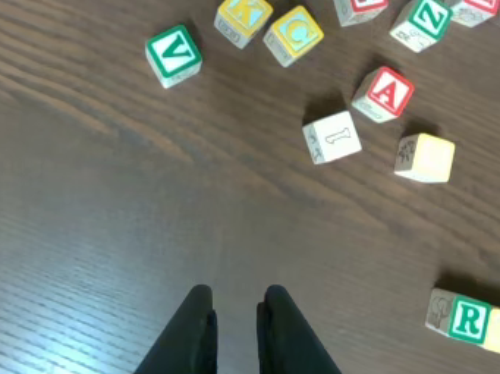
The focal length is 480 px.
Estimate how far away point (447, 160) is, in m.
0.353
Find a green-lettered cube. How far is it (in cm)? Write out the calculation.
Position in the image: (173, 55)
Edge pixels: (162, 34), (184, 78)
Size in the image = √((184 − 162)² + (78 − 34)²) = 49 px
Actual size ≈ 3.3 cm
Depth = focal length × actual size / size in the image = 480 × 3.3 / 49 = 32.3 cm
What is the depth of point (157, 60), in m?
0.329
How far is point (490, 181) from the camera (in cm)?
38.9
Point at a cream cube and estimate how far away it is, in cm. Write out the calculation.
Position in the image: (427, 151)
Edge pixels: (420, 180), (429, 136)
Size in the image = √((429 − 420)² + (180 − 136)²) = 45 px
Actual size ≈ 3.4 cm
Depth = focal length × actual size / size in the image = 480 × 3.4 / 45 = 36.3 cm
